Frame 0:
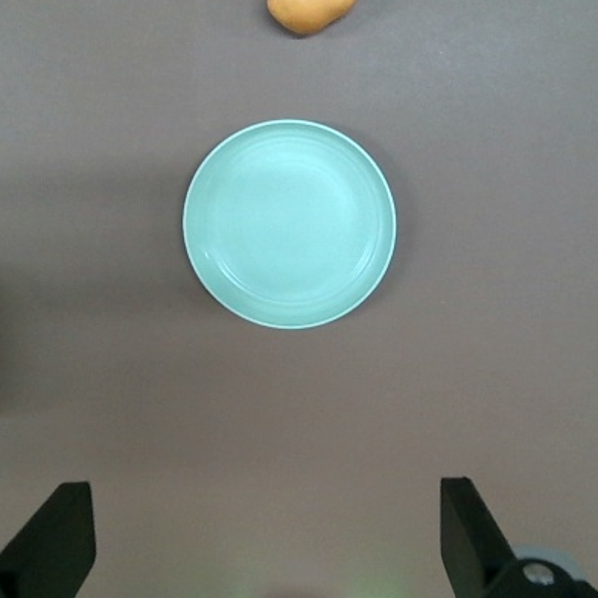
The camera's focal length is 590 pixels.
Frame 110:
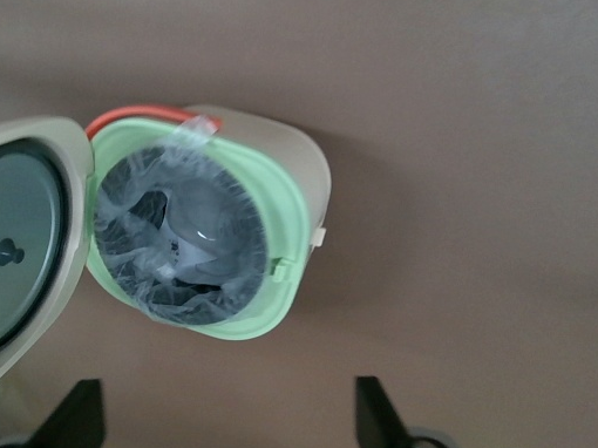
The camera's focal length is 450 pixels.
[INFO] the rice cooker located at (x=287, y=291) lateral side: Right
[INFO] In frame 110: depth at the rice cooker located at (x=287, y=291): 325 mm
